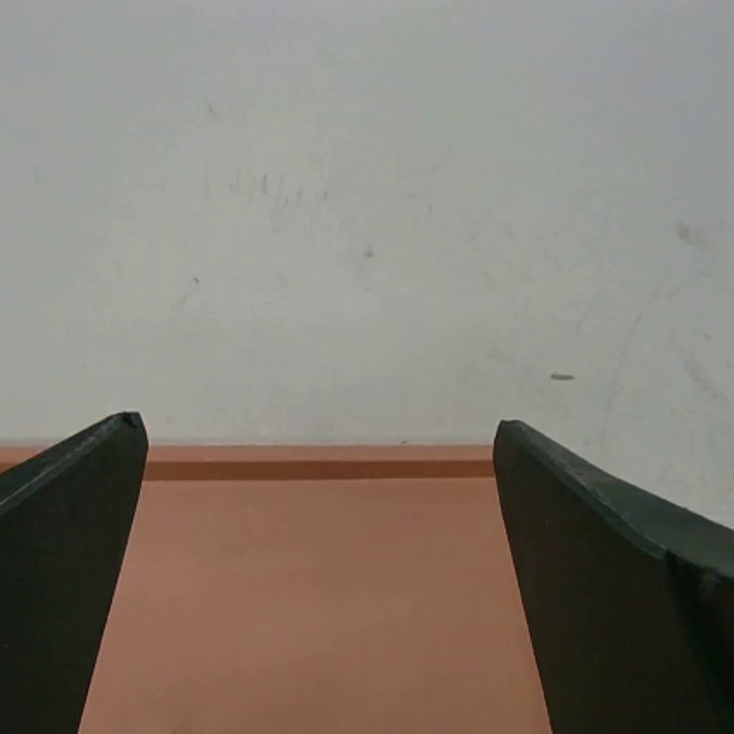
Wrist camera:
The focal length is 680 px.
Right now, the salmon tray at (310,626) is seventeen centimetres from the gripper tips.
